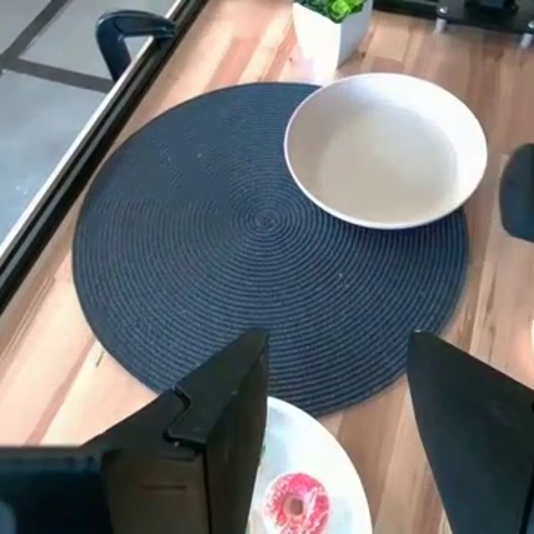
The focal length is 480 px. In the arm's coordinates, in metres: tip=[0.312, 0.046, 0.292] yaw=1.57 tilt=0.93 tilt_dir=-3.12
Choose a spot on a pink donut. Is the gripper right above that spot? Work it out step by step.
Pink donut: pixel (295, 497)
Spot straight below the gripper: (331, 513)
Offset right in the image ≈ -0.025 m
Offset up in the image ≈ 0.010 m
Image right, in the arm's axes = (cos(yaw), sin(yaw)) = (cos(1.57), sin(1.57)) = (0.001, 1.000)
Image up, in the arm's axes = (-sin(yaw), cos(yaw)) = (-1.000, 0.001)
Move = offset right × image right + offset up × image up = -0.025 × (0.001, 1.000) + 0.010 × (-1.000, 0.001) = (-0.010, -0.025) m
Goal = tip + move = (0.312, 0.046) + (-0.010, -0.025) = (0.302, 0.021) m
Length of the move = √((-0.010)² + (-0.025)²) = 0.027 m
Lined up (within 0.02 m)? 0.027 ≥ 0.02, so no
